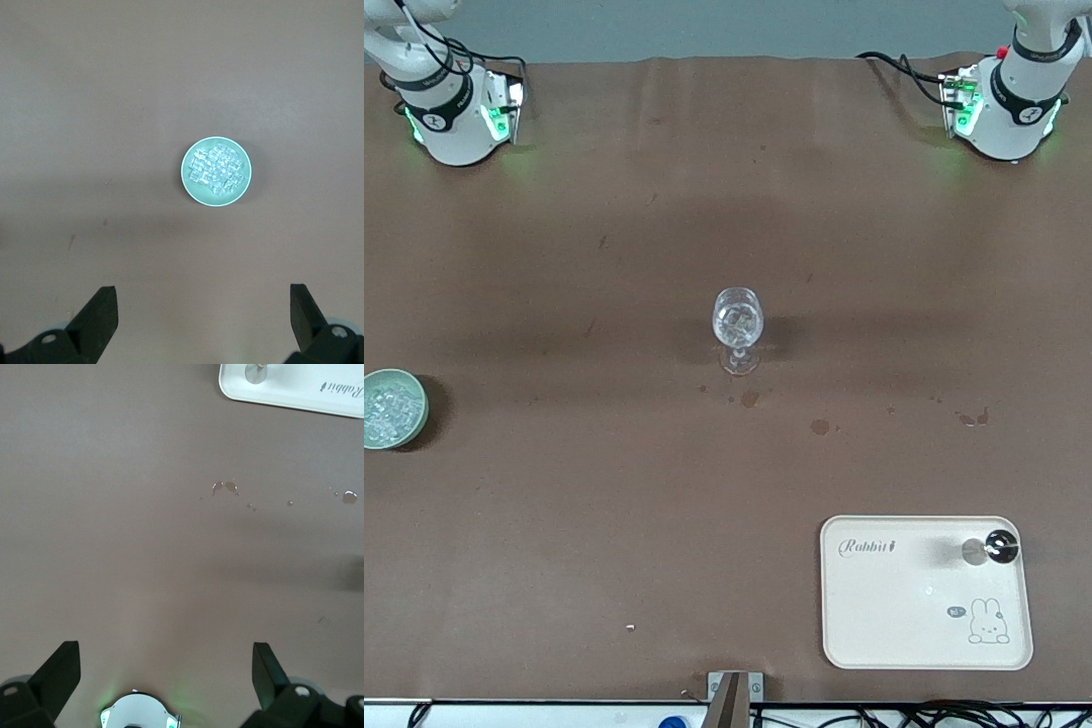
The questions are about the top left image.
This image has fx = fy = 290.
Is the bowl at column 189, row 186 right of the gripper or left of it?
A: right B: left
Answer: B: left
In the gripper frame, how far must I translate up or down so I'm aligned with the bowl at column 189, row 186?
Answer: up by 0.6 centimeters
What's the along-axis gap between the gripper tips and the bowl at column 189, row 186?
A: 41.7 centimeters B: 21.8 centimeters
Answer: A: 41.7 centimeters
